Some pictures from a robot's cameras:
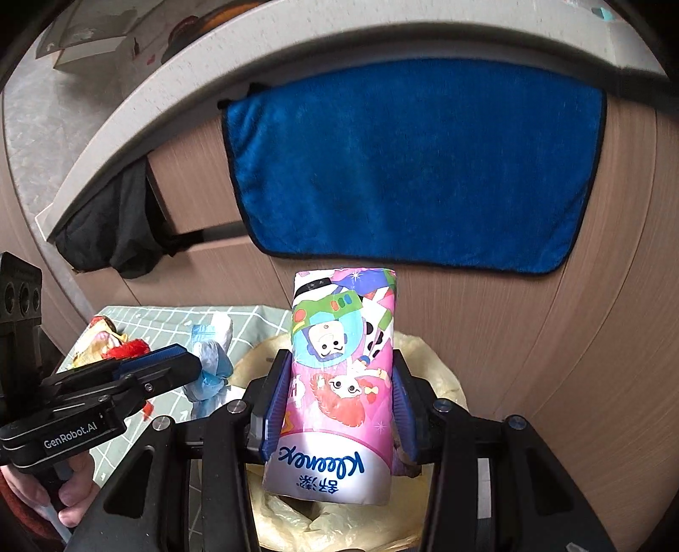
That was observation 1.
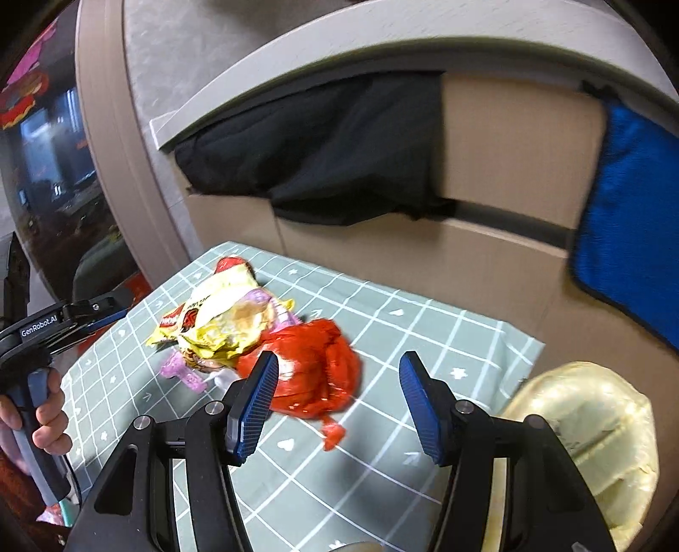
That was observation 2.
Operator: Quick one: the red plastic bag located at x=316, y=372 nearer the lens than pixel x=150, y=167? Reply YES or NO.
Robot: YES
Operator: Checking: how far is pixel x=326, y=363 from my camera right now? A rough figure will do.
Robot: About 22 centimetres
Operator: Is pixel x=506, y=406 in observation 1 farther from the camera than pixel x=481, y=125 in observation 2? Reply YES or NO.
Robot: YES
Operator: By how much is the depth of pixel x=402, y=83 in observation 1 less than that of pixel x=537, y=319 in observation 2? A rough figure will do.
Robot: 8 centimetres
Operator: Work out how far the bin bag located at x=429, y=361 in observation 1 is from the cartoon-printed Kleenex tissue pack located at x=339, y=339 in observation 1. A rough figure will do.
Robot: About 15 centimetres
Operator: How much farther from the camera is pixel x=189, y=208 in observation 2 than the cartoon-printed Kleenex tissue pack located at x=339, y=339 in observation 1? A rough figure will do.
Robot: 61 centimetres
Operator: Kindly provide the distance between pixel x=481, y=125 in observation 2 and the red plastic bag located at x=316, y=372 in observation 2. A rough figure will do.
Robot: About 26 centimetres
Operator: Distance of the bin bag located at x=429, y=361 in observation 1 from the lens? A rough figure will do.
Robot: About 22 centimetres
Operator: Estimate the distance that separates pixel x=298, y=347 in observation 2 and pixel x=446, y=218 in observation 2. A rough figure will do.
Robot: About 20 centimetres
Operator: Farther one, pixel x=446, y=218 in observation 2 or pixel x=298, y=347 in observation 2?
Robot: Pixel x=446, y=218 in observation 2
